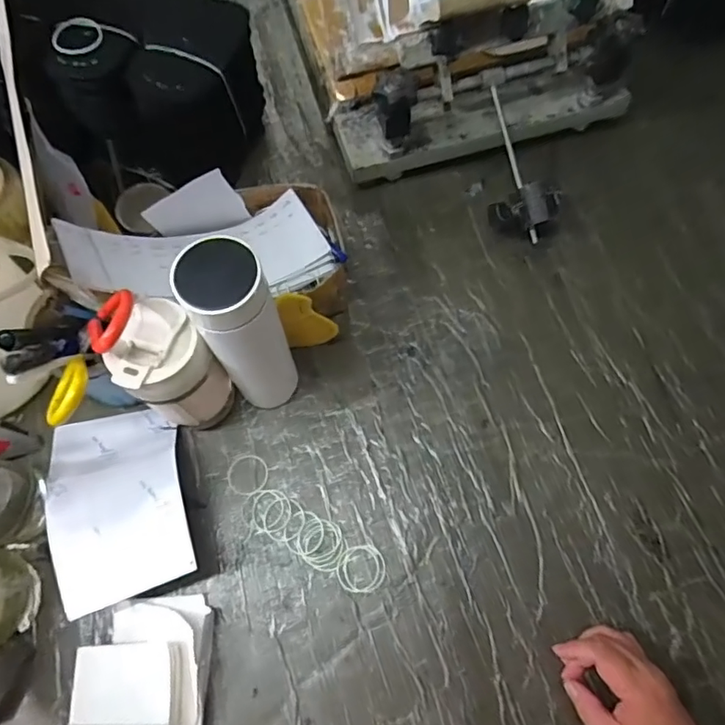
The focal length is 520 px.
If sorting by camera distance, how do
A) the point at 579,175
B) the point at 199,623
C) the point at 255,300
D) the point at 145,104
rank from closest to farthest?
1. the point at 255,300
2. the point at 199,623
3. the point at 145,104
4. the point at 579,175

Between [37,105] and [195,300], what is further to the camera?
[37,105]

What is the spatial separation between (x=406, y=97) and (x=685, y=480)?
1.587ft

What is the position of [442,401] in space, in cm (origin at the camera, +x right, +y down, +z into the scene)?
(8.7, 4.2, 57.0)

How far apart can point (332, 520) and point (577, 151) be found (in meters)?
0.556

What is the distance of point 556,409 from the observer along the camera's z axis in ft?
1.865

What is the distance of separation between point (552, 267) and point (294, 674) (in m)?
0.510

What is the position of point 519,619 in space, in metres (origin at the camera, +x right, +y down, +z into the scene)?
(0.147, 0.241, 0.491)

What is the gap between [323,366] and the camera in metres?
0.585

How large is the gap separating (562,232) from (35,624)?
0.708m

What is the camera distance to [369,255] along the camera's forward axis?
0.635 meters

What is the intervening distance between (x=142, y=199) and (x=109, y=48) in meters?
0.163

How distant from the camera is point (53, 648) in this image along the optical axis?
1.602ft

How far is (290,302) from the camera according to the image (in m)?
0.499

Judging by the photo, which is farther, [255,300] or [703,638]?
[703,638]

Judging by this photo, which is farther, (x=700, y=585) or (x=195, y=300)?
(x=700, y=585)

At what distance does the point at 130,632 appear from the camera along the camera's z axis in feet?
1.549

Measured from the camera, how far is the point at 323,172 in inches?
26.92

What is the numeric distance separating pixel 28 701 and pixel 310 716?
25.4 cm

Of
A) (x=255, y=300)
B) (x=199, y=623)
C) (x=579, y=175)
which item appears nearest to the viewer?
(x=255, y=300)

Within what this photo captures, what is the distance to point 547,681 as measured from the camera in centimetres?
47.0

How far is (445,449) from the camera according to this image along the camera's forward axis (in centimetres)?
55.1

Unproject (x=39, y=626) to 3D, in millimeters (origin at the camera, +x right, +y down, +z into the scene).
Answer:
(-306, 250, 496)
